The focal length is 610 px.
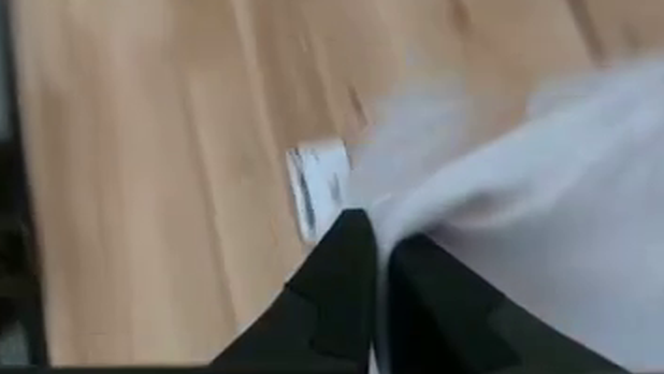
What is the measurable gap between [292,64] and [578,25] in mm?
164

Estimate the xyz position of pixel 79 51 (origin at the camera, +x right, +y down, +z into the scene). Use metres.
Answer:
(-0.191, -0.103, 0.444)

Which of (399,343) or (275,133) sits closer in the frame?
(399,343)

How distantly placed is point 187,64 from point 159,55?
0.03 meters

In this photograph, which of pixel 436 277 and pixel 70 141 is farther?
pixel 70 141

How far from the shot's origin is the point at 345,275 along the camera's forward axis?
0.08 metres

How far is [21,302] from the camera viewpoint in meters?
0.39

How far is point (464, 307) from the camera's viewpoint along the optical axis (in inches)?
2.85

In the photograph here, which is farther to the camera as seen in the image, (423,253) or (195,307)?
(195,307)

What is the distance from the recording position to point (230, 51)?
0.39 meters

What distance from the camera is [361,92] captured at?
1.139 ft

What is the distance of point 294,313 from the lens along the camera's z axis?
2.73 inches

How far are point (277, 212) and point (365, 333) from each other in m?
0.29

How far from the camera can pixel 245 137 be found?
37.3 cm

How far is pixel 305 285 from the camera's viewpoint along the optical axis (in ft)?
0.25

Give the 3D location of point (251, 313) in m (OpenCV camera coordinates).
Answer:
(-0.046, 0.072, 0.353)

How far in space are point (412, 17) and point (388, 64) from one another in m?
0.03

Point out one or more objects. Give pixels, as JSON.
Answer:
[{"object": "pale garment", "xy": [578, 208]}]
